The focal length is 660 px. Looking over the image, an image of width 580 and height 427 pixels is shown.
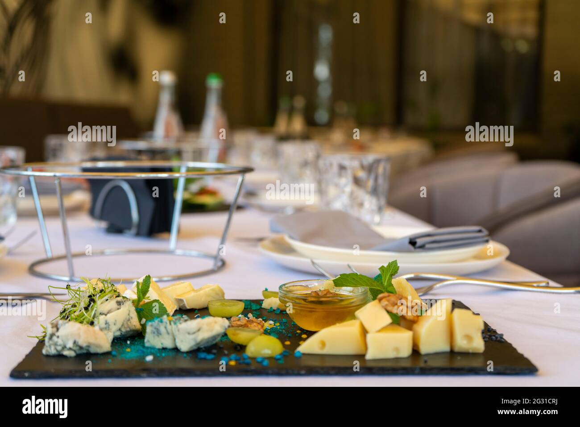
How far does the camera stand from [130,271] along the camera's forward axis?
0.88m

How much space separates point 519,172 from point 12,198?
5.96ft

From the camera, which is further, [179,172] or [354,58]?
[354,58]

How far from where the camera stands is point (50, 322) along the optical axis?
0.51 meters

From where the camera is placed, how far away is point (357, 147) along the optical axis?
4.67 metres

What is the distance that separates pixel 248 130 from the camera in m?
5.91

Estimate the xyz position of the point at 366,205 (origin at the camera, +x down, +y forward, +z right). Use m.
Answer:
(-0.02, 1.28, 0.15)

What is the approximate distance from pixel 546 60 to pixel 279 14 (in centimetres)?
359

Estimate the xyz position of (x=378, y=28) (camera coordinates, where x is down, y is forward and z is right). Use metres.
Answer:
(-2.57, 9.20, 1.22)

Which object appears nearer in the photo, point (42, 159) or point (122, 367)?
point (122, 367)

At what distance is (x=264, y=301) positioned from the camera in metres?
0.63

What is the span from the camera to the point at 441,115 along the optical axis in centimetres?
898

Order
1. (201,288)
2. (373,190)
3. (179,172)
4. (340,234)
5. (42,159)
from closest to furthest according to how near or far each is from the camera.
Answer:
(201,288), (179,172), (340,234), (373,190), (42,159)

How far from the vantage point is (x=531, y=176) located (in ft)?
7.52

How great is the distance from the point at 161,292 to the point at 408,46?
910 centimetres

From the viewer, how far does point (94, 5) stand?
511cm

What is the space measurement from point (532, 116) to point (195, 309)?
875 cm

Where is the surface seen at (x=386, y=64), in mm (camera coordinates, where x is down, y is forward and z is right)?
(-2077, 9227, 1346)

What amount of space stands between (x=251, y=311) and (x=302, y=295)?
78 millimetres

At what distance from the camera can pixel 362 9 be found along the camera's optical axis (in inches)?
362

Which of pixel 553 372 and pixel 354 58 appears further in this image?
pixel 354 58

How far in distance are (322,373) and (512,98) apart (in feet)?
29.2
